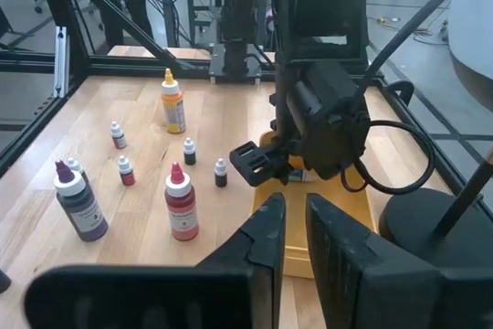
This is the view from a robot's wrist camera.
If the wrist camera were remounted upside down, on which side of the bottle at (179, 190) would the gripper show up in its photos, left or right?
Answer: left
Relative to the gripper in the camera image, which side does the white cap at (189, 144) occupy, left or right?
Answer: left
